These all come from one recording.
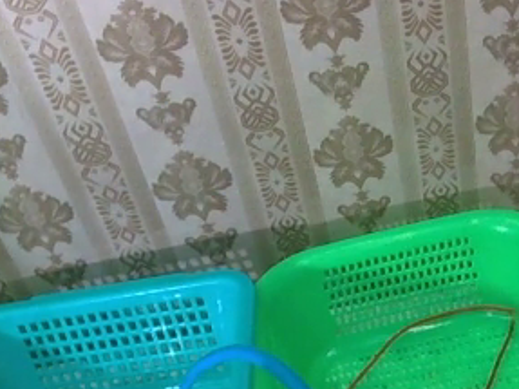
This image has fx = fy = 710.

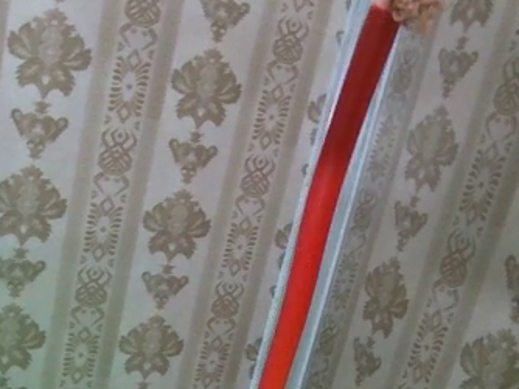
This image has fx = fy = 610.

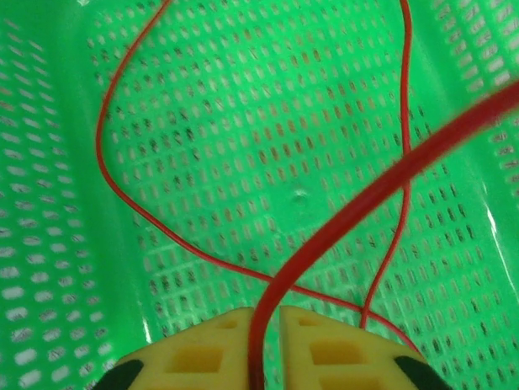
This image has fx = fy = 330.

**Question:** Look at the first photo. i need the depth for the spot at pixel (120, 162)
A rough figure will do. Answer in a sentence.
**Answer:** The distance from the camera to the spot at pixel (120, 162) comes out to 60 cm.

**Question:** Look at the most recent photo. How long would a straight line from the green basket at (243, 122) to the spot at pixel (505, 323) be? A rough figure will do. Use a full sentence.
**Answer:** The green basket at (243, 122) and the spot at pixel (505, 323) are 17 cm apart.

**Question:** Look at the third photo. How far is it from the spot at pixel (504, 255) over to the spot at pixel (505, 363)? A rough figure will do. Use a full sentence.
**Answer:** In the real scene, the spot at pixel (504, 255) and the spot at pixel (505, 363) are separated by 5 cm, point to point.

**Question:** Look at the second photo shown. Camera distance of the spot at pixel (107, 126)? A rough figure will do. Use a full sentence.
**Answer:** From where the picture was taken, the spot at pixel (107, 126) is about 55 cm away.

